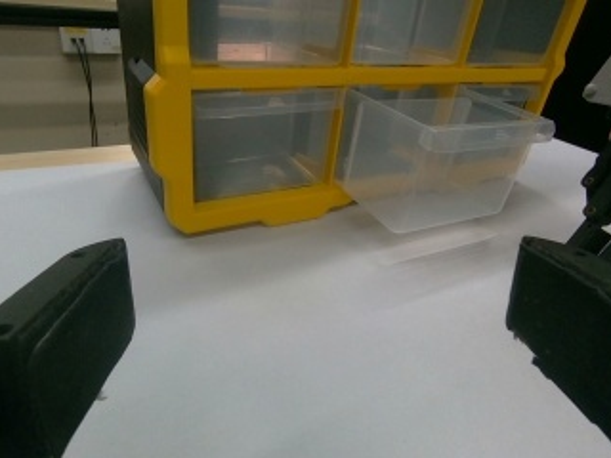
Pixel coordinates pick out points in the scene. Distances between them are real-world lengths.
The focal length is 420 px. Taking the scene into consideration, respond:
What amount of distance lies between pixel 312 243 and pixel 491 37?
0.247 meters

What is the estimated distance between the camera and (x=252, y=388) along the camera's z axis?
0.201m

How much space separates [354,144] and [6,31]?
1.402m

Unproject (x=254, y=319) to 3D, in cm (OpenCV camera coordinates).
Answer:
(-3.0, 5.3, 24.1)

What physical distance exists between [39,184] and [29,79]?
4.096ft

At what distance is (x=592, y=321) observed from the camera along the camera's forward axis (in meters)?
0.072

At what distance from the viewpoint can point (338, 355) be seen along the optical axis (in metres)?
0.226

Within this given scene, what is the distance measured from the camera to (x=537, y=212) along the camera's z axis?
419 mm

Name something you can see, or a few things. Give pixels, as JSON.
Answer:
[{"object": "clear drawer", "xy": [436, 159]}]

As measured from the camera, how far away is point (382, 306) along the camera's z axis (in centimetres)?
26.8

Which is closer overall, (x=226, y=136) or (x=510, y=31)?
(x=226, y=136)

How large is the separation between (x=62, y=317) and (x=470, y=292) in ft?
0.905

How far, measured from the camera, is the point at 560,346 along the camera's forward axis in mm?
79

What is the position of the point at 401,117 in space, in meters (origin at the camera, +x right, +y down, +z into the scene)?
(0.062, -0.072, 0.273)

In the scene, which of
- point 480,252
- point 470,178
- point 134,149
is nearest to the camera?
point 470,178

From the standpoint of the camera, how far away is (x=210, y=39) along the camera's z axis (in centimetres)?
24.9

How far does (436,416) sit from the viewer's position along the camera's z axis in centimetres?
20.2
